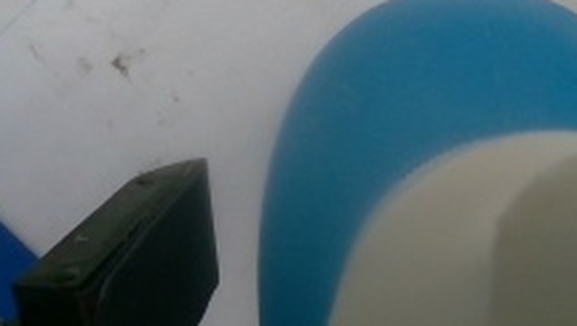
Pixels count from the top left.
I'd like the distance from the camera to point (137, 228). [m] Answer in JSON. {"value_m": 0.084}
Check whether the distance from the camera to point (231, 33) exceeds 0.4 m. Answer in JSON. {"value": false}
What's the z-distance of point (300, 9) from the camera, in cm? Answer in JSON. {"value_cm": 22.5}
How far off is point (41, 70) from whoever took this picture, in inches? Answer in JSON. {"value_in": 9.4}
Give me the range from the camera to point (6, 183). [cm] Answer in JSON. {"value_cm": 24.2}
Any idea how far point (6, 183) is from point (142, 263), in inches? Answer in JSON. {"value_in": 7.2}
